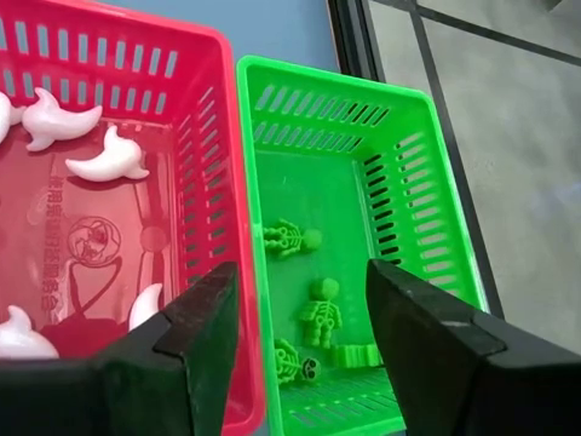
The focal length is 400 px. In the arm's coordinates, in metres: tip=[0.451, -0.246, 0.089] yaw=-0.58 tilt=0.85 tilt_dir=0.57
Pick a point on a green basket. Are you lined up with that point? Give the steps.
Green basket: pixel (350, 176)
Where the gripper would land if lowered vertically: (257, 303)
Error right in the picture ≈ 0.081 m
Error up in the picture ≈ 0.090 m
Picture right, in the arm's axes = (cos(yaw), sin(yaw)) = (cos(-0.58), sin(-0.58)) = (0.836, -0.548)
Picture up, in the arm's axes = (-sin(yaw), cos(yaw)) = (0.548, 0.836)
Move = error right * picture right + error up * picture up = 0.081 * (0.836, -0.548) + 0.090 * (0.548, 0.836) = (0.117, 0.031) m
Goal = tip + move = (0.451, -0.246) + (0.117, 0.031) = (0.568, -0.215) m
Distance to move = sqrt(0.117^2 + 0.031^2) = 0.121 m
Lined up (within 0.02 m)? 0.121 >= 0.02, so no
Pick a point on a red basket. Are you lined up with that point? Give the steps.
Red basket: pixel (3, 234)
Where the gripper would land if lowered vertically: (257, 303)
Error right in the picture ≈ -0.087 m
Error up in the picture ≈ 0.030 m
Picture right, in the arm's axes = (cos(yaw), sin(yaw)) = (cos(-0.58), sin(-0.58)) = (0.836, -0.548)
Picture up, in the arm's axes = (-sin(yaw), cos(yaw)) = (0.548, 0.836)
Move = error right * picture right + error up * picture up = -0.087 * (0.836, -0.548) + 0.030 * (0.548, 0.836) = (-0.056, 0.073) m
Goal = tip + move = (0.451, -0.246) + (-0.056, 0.073) = (0.395, -0.173) m
Distance to move = sqrt((-0.056)^2 + 0.073^2) = 0.092 m
Lined up (within 0.02 m)? 0.092 >= 0.02, so no
